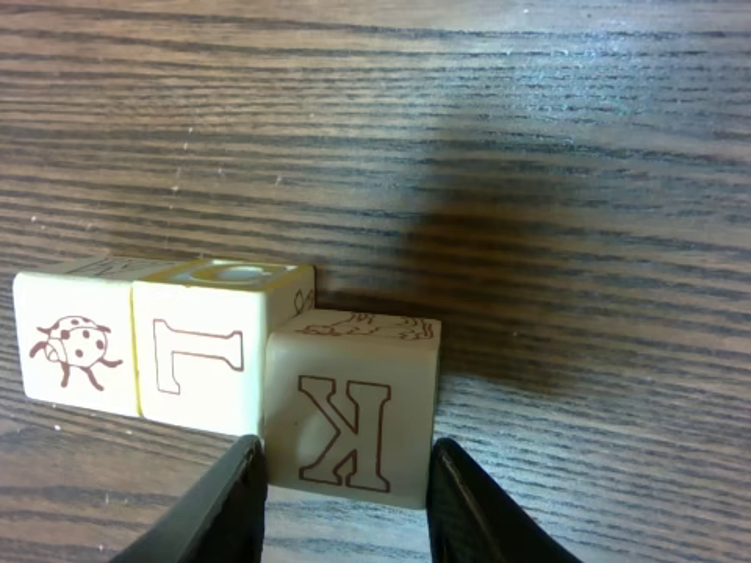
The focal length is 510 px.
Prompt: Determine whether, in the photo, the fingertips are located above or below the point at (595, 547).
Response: Above

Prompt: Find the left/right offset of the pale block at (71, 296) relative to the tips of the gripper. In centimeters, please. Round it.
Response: 6 left

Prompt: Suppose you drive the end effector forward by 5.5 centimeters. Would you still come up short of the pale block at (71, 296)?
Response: No

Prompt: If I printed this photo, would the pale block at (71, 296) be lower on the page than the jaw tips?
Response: No

